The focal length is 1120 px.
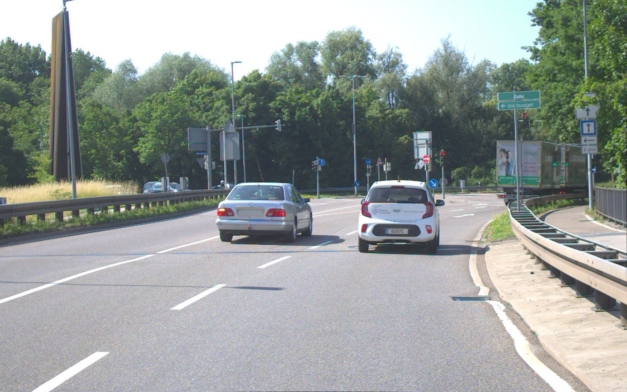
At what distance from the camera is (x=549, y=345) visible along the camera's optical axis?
1005 centimetres

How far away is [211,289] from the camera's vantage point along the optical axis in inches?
586

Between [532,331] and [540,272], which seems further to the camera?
[540,272]

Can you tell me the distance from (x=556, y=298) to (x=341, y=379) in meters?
5.32

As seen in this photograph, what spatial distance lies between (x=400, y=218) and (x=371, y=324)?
10520 mm

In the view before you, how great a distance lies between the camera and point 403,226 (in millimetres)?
21967

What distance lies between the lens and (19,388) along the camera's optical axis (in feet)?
26.3

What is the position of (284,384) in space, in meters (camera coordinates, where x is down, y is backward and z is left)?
(1.40, -8.23, 0.20)

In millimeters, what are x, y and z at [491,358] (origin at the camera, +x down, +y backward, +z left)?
(1410, -9533, -1536)

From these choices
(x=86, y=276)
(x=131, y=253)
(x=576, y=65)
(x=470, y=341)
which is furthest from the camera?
(x=576, y=65)

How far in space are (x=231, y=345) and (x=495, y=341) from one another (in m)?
2.48

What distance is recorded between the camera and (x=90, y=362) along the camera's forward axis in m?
9.09

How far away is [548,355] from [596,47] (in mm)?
40045

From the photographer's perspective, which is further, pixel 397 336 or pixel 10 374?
pixel 397 336

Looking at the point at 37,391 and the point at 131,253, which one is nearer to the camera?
the point at 37,391

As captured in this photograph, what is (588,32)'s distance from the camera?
46208 mm

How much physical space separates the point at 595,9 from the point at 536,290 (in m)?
34.7

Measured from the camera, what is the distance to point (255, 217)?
24964mm

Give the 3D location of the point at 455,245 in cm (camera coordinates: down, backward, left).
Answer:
(121, -2560, -328)

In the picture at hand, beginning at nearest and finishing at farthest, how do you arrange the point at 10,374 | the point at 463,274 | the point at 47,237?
1. the point at 10,374
2. the point at 463,274
3. the point at 47,237

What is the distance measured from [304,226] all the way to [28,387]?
18.4m

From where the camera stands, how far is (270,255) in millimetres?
21483

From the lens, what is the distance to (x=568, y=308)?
39.5ft
